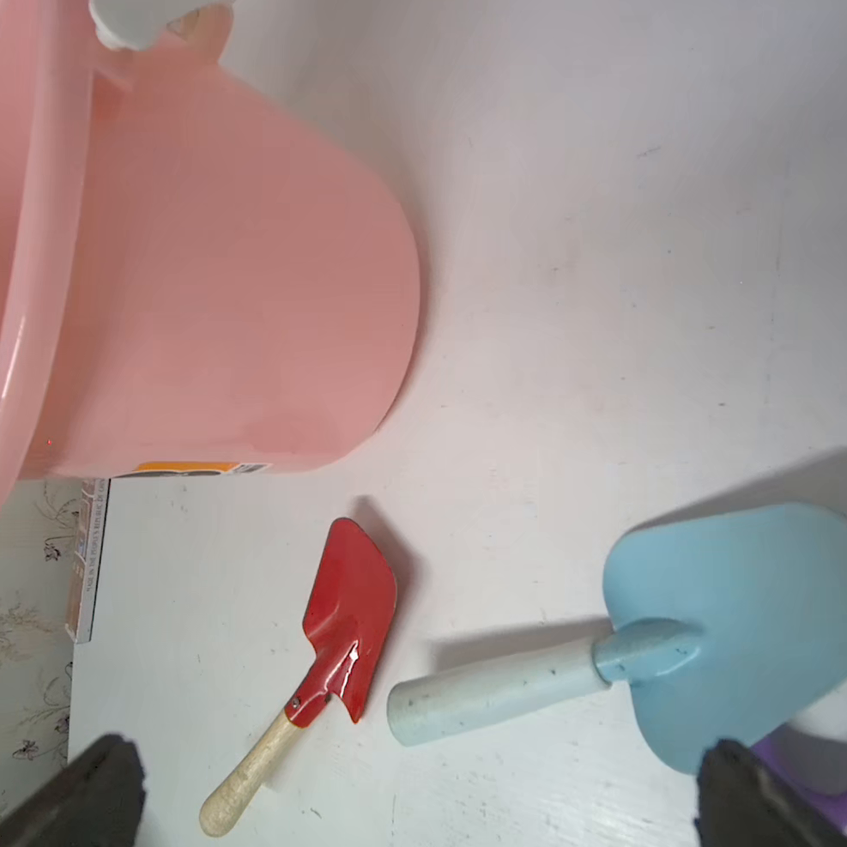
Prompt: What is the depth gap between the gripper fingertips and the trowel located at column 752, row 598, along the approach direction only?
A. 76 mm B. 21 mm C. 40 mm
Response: A

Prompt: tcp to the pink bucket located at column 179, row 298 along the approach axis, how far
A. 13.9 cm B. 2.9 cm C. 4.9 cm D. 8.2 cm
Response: A

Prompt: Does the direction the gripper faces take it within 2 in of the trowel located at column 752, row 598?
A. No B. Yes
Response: A

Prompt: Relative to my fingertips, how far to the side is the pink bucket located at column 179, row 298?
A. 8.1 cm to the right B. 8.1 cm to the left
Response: B

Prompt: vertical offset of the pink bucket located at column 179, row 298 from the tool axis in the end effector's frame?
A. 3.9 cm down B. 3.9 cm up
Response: B

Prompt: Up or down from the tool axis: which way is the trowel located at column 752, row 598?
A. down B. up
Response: A

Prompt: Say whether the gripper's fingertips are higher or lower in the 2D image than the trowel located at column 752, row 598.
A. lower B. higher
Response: A

